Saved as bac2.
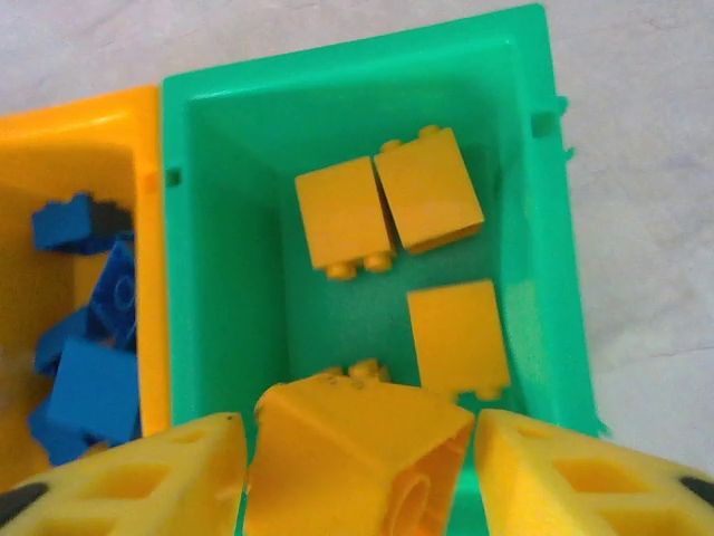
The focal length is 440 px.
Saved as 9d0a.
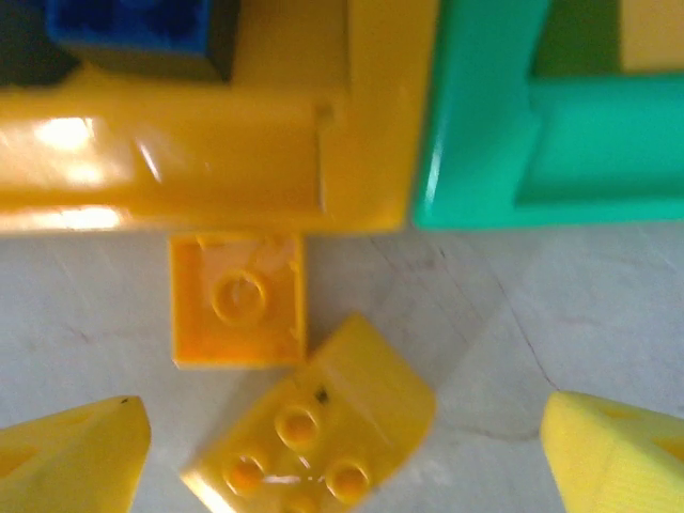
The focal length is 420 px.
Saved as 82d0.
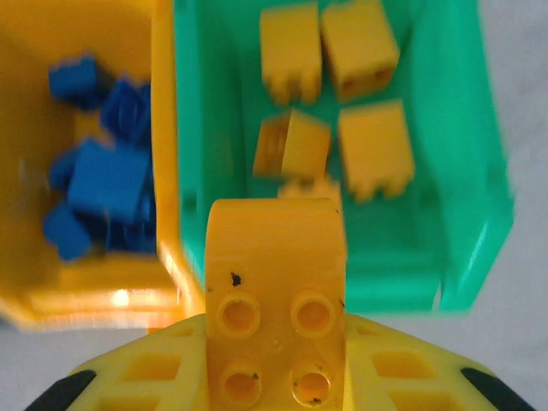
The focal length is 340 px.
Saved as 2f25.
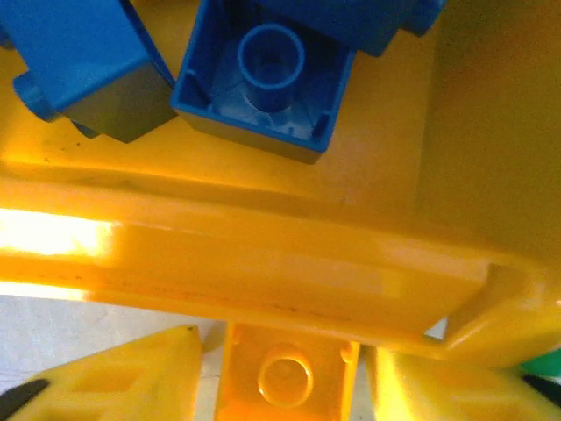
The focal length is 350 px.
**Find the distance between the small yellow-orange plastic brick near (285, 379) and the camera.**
8.4 cm

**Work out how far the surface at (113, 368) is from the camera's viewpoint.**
7.0 cm

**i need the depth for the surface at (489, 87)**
6.2 cm

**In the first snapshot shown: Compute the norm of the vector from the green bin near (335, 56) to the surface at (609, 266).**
13.8 cm

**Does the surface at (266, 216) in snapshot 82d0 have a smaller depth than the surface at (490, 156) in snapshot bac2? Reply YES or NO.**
YES

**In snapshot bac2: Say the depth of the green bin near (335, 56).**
13.1 cm

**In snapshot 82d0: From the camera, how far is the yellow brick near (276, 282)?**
7.0 cm

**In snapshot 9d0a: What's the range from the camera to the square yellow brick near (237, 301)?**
10.2 cm

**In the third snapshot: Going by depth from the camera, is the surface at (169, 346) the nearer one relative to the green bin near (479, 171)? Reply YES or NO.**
YES

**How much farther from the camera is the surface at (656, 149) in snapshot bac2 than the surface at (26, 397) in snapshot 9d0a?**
6.3 cm

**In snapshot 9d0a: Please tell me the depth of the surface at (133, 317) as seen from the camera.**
11.4 cm

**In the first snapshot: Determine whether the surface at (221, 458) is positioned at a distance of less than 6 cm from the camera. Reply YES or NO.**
NO

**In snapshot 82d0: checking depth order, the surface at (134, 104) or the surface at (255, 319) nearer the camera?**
The surface at (255, 319)

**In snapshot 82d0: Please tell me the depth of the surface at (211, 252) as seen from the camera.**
7.0 cm

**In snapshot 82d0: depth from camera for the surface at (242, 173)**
19.8 cm

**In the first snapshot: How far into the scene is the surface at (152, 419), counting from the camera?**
13.7 cm

